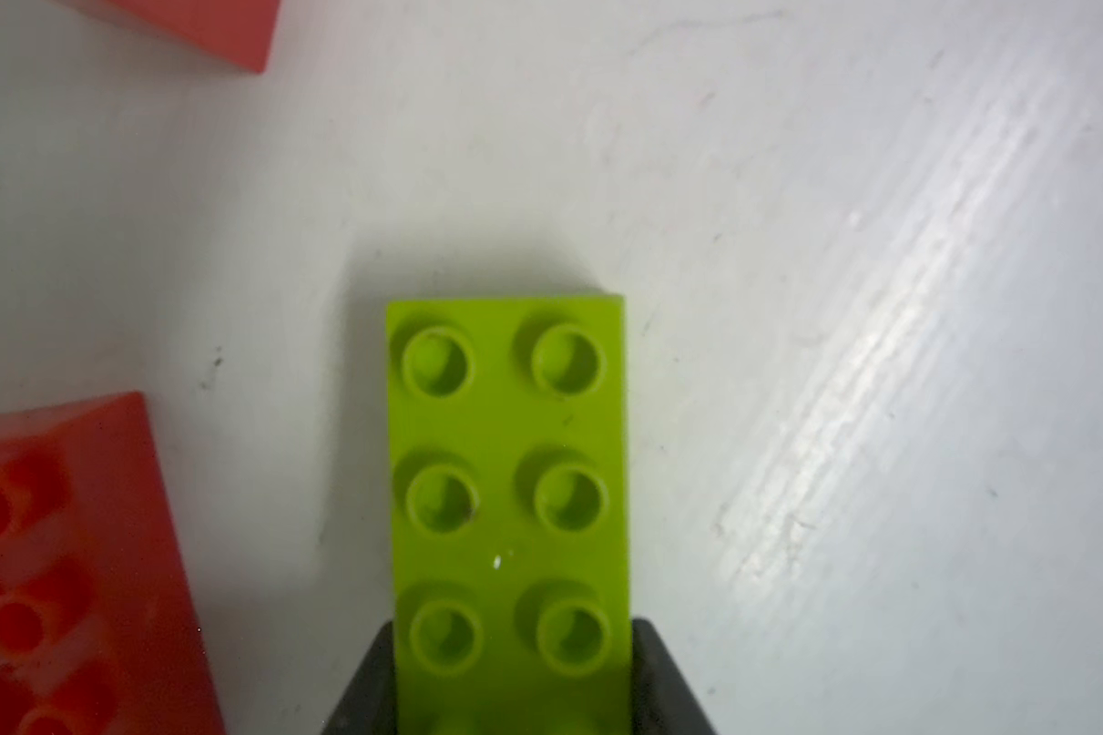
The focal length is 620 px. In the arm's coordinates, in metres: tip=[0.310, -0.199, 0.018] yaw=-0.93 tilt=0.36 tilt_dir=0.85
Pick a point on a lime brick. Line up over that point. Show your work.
Lime brick: pixel (509, 501)
Spot straight below the gripper: (524, 649)
Error right in the picture ≈ -0.001 m
Error up in the picture ≈ 0.027 m
Picture right, in the arm's axes = (cos(yaw), sin(yaw)) = (cos(-0.93), sin(-0.93)) = (0.598, -0.802)
Picture up, in the arm's axes = (-sin(yaw), cos(yaw)) = (0.802, 0.598)
Move = error right * picture right + error up * picture up = -0.001 * (0.598, -0.802) + 0.027 * (0.802, 0.598) = (0.021, 0.017) m
New position = tip + move = (0.310, -0.199) + (0.021, 0.017) = (0.331, -0.182) m
Length of the move = sqrt(0.021^2 + 0.017^2) = 0.027 m
Lined up before moving (within 0.02 m)? 0.027 >= 0.02, so no
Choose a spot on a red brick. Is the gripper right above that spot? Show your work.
Red brick: pixel (35, 617)
Spot straight below the gripper: (524, 649)
Error right in the picture ≈ -0.071 m
Error up in the picture ≈ 0.009 m
Picture right, in the arm's axes = (cos(yaw), sin(yaw)) = (cos(-0.93), sin(-0.93)) = (0.598, -0.802)
Picture up, in the arm's axes = (-sin(yaw), cos(yaw)) = (0.802, 0.598)
Move = error right * picture right + error up * picture up = -0.071 * (0.598, -0.802) + 0.009 * (0.802, 0.598) = (-0.035, 0.062) m
New position = tip + move = (0.310, -0.199) + (-0.035, 0.062) = (0.275, -0.137) m
Length of the move = sqrt((-0.035)^2 + 0.062^2) = 0.071 m
Lined up (within 0.02 m)? 0.071 >= 0.02, so no
